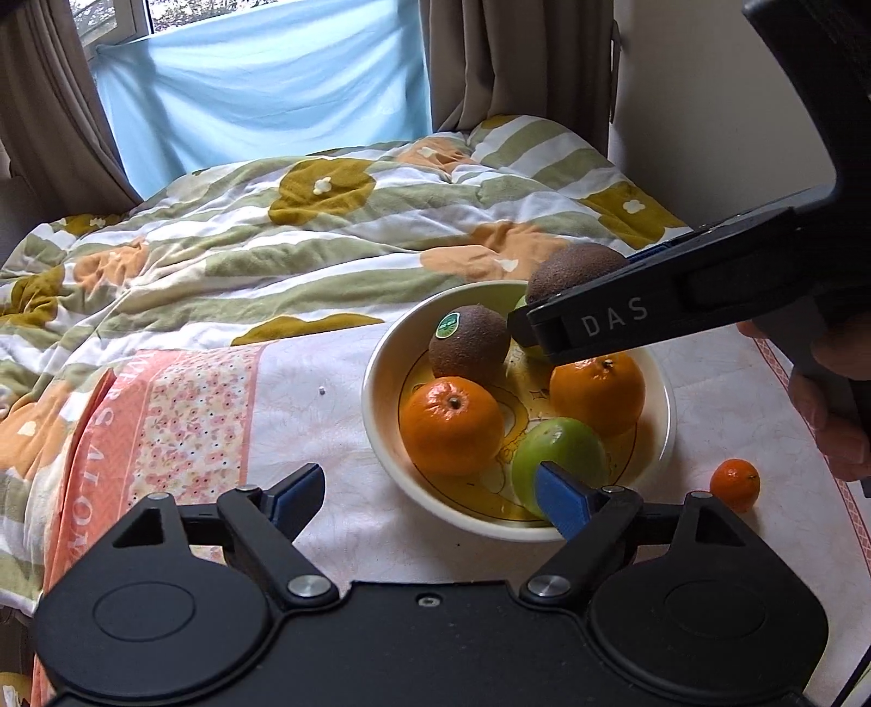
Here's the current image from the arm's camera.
Operator: Is a finger opening of 4 centimetres wide enough for the orange near (452, 428)?
Robot: No.
Operator: Toward the orange near (452, 428), how far does the bowl near (482, 504) need to go in each camera direction: left/right, up/down, forward/back? [centimetres] Count left and up and forward as positive.
Robot: 1.8, 4.6, -1.3
